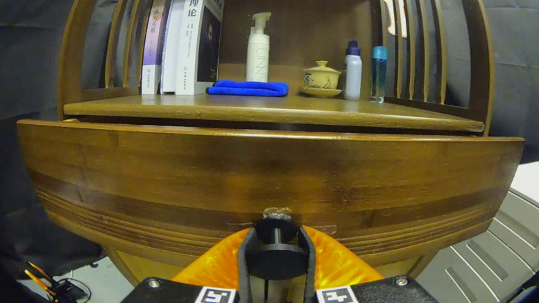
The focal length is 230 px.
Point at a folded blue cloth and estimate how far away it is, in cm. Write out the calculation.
Position in the image: (248, 88)
Edges: (210, 87), (288, 90)
Size in pixels = √((288 − 210)² + (90 − 87)²) = 78 px
True size ≈ 13.8 cm
Distance = focal length × true size ÷ size in pixels = 230 × 13.8 ÷ 78 = 40.7 cm
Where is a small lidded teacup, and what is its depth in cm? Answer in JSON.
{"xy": [322, 78], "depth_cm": 41.5}
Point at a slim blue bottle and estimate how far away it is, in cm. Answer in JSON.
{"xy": [379, 74], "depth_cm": 44.5}
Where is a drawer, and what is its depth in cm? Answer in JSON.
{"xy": [270, 182], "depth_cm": 14.8}
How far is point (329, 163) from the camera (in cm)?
14.5
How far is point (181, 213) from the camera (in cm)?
15.5
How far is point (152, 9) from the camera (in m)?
0.33
